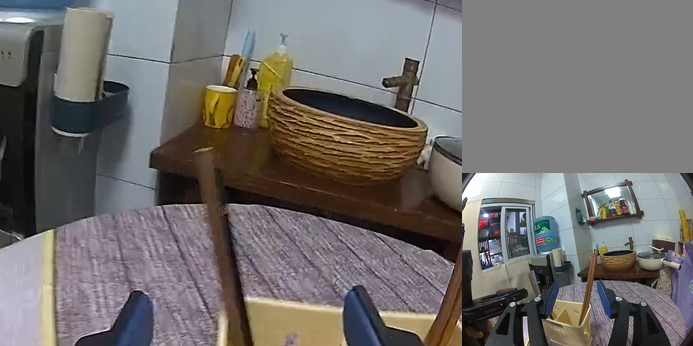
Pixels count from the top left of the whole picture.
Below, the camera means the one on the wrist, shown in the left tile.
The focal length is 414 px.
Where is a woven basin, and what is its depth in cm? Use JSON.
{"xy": [347, 142], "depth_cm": 79.4}
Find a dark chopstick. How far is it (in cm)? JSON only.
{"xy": [225, 270], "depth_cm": 19.5}
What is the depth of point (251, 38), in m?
1.14
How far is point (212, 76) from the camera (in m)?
1.15
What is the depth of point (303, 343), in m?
0.22
